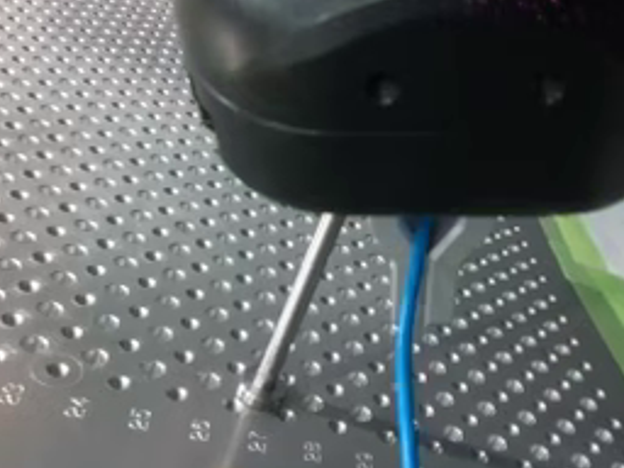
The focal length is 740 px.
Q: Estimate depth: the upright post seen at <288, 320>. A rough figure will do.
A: 26cm
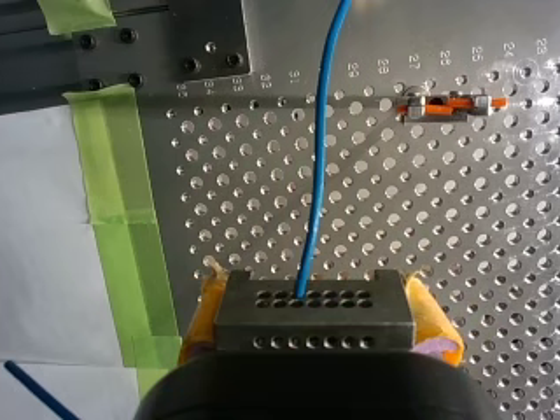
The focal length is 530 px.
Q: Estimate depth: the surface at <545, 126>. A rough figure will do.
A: 34cm
